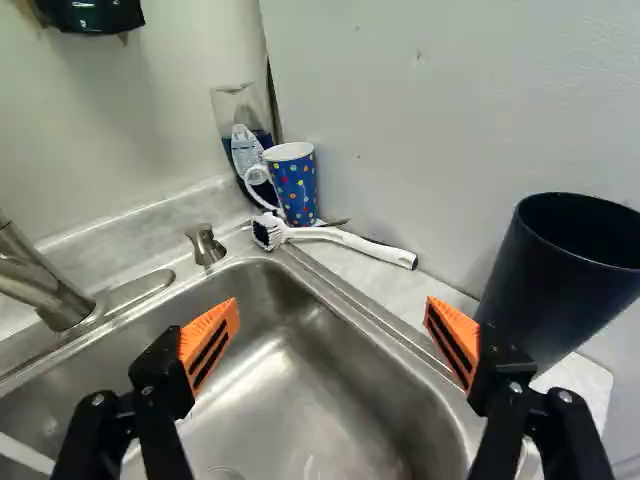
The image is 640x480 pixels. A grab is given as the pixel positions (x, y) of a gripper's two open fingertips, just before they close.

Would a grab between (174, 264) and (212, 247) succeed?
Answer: No

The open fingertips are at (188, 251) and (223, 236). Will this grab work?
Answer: Yes

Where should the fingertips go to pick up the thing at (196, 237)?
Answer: [[187, 250], [223, 235]]

